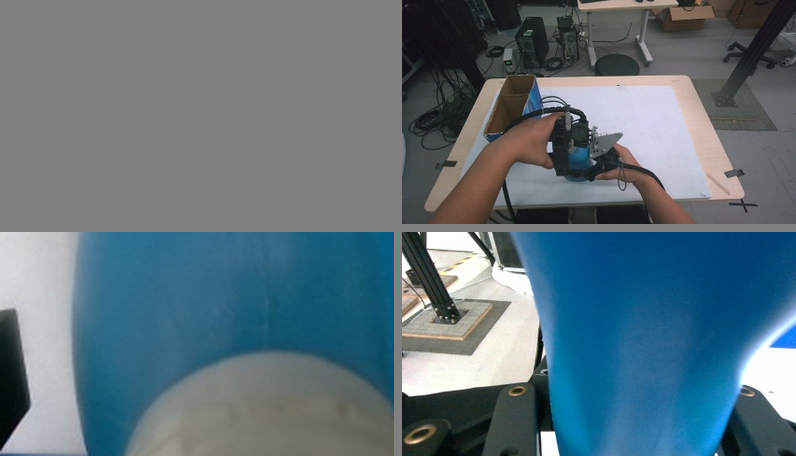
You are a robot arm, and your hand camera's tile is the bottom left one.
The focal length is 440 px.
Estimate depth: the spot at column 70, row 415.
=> about 307 mm
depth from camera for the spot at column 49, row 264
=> about 268 mm
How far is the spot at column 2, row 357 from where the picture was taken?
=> about 88 mm
